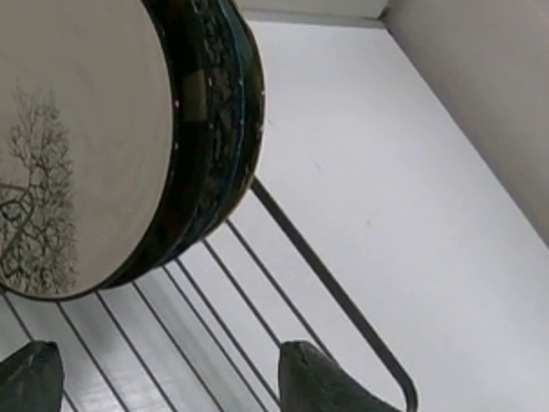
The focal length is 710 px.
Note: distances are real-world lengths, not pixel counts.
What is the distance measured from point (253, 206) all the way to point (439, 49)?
18.83 inches

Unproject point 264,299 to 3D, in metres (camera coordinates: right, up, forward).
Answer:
(-0.009, -0.076, 0.575)

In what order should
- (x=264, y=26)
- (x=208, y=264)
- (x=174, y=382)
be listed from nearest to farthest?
(x=174, y=382), (x=208, y=264), (x=264, y=26)

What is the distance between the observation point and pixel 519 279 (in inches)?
30.68

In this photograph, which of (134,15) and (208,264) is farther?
(208,264)

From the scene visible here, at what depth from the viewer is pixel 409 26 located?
1.033 metres

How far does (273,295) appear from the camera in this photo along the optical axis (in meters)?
0.582

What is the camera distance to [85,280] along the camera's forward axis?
40.8cm

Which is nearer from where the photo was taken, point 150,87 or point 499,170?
point 150,87

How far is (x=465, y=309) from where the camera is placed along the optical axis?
697mm

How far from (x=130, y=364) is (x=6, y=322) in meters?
0.088

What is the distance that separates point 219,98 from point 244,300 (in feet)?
0.730

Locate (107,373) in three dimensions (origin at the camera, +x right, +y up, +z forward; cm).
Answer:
(-11.1, -11.1, 45.6)

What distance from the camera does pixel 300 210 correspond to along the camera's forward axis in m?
0.669

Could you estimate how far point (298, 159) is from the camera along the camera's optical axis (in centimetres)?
71.6

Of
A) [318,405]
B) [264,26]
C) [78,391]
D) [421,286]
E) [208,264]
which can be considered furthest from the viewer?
[264,26]

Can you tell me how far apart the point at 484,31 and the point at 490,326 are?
418 mm

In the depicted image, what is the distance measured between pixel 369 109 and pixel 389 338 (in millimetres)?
320

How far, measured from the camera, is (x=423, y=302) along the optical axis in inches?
26.50

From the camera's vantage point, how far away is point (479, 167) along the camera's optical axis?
88.6cm

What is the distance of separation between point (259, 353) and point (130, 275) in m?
0.161

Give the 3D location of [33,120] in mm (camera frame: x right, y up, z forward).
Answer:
(-146, 52, 420)

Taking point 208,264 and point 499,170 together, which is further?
point 499,170
